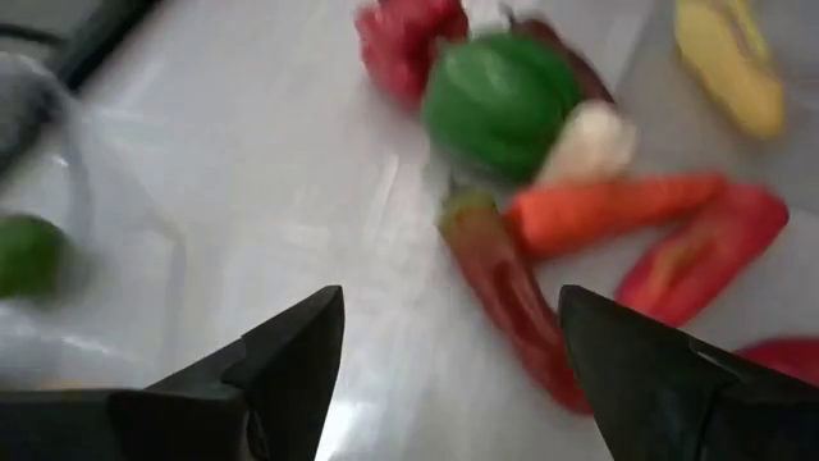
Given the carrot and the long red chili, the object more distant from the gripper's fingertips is the carrot.
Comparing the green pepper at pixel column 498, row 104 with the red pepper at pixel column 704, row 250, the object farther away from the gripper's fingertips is the red pepper.
